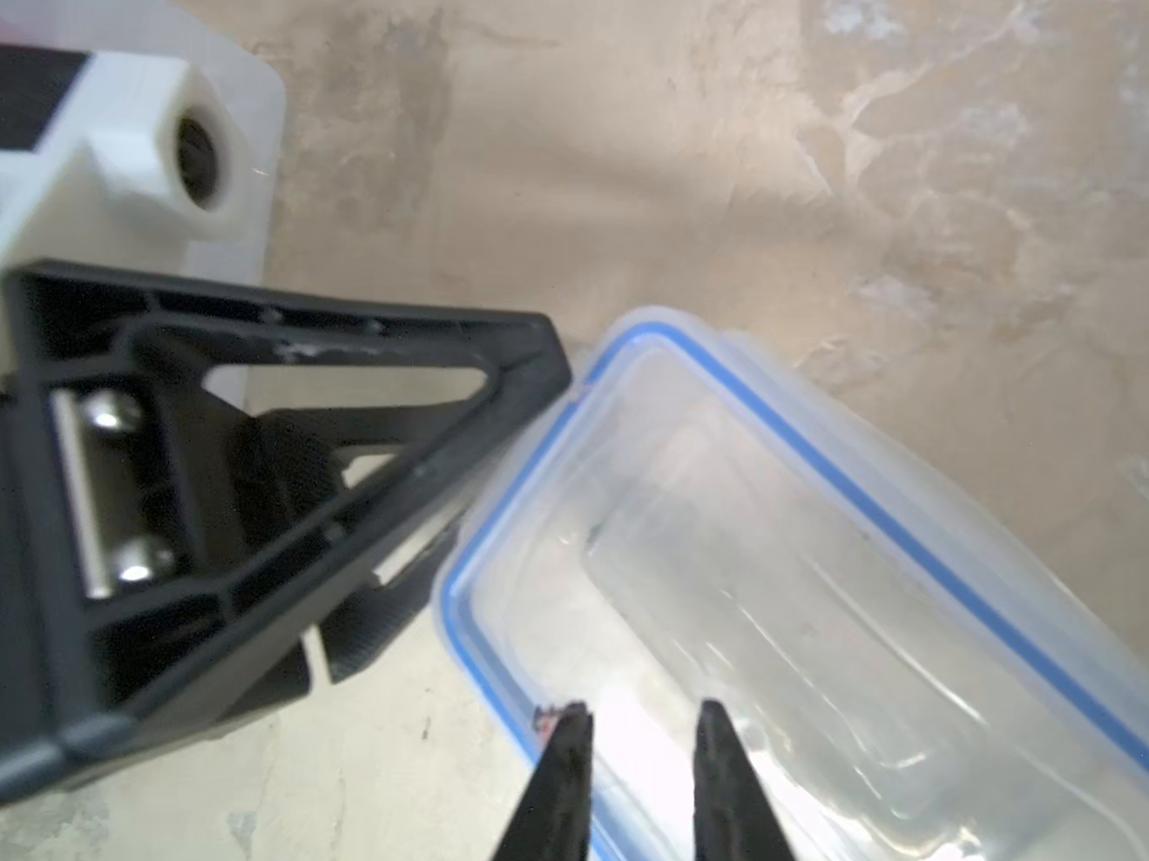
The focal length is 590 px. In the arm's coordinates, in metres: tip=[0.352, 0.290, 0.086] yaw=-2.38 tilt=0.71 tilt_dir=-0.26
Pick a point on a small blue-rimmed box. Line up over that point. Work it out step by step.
Small blue-rimmed box: at (813, 620)
Going straight down, the gripper lands at: (751, 650)
Gap right in the image ≈ 0.017 m
Gap up in the image ≈ 0.009 m
Image right, in the arm's axes = (cos(yaw), sin(yaw)) = (cos(-2.38), sin(-2.38)) = (-0.724, -0.690)
Image up, in the arm's axes = (-sin(yaw), cos(yaw)) = (0.690, -0.724)
Move = gap right × image right + gap up × image up = 0.017 × (-0.724, -0.690) + 0.009 × (0.690, -0.724) = (-0.006, -0.018) m
Goal = tip + move = (0.352, 0.290) + (-0.006, -0.018) = (0.346, 0.272) m
Length of the move = √((-0.006)² + (-0.018)²) = 0.019 m
Lined up to begin with (within 0.02 m)? 0.019 < 0.02, so yes
